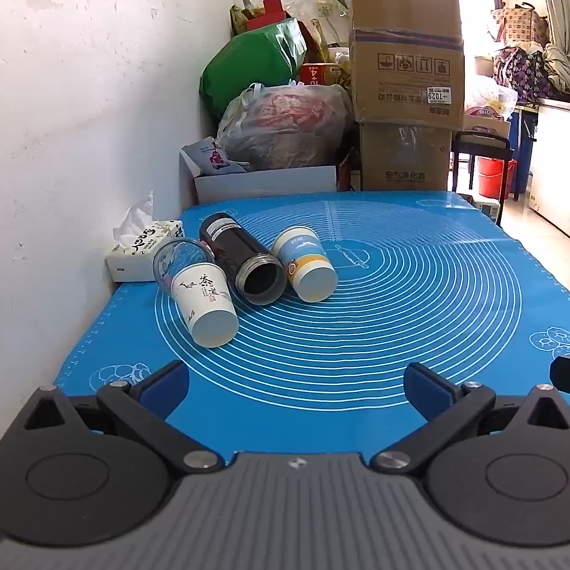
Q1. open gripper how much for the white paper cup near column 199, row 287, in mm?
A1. 55 mm wide.

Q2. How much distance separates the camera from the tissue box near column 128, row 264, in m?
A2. It's about 0.450 m away.

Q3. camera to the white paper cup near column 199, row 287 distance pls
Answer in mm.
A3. Roughly 332 mm.

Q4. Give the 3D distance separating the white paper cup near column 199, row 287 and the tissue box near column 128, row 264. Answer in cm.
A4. They're about 19.8 cm apart.

